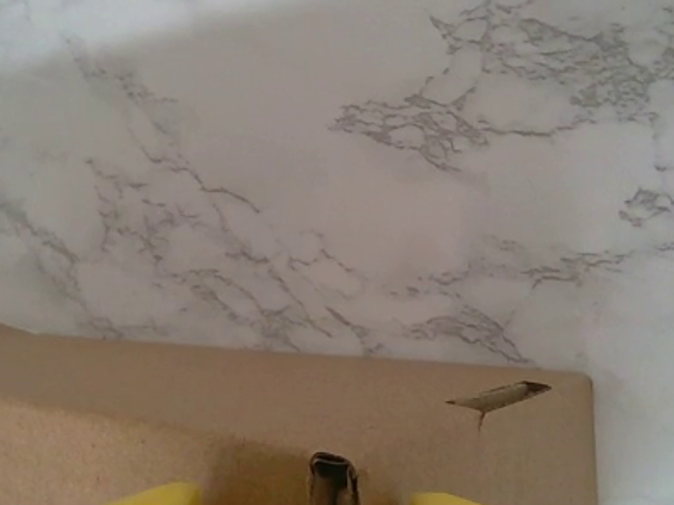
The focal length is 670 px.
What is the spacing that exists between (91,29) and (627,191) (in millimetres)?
292

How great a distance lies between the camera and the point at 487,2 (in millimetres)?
250

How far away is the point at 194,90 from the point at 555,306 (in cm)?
19.5

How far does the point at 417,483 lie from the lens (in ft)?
0.324

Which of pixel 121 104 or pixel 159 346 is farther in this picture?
pixel 121 104

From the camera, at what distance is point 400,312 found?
0.831 feet

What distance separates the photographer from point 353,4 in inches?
11.02

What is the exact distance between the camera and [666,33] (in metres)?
0.218

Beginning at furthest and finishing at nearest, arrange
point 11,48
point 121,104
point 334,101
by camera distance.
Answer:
point 11,48 → point 121,104 → point 334,101

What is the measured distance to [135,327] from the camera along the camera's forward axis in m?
0.323

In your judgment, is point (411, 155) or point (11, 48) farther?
point (11, 48)

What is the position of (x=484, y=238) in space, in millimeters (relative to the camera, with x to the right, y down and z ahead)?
(52, -5, 240)

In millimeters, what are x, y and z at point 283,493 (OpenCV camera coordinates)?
(-7, 32, 87)

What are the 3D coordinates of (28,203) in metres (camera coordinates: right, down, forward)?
(-0.179, -0.029, 0.378)

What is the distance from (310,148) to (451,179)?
65 millimetres

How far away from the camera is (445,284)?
246 millimetres

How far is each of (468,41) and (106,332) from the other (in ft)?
0.719

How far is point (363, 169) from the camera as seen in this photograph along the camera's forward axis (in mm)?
269

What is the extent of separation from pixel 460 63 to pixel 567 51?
3.8 cm

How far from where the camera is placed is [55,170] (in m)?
0.369

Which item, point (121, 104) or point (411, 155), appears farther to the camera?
point (121, 104)

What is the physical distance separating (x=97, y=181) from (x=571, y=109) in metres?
0.238

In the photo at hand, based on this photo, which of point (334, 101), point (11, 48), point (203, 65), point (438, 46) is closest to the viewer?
point (438, 46)
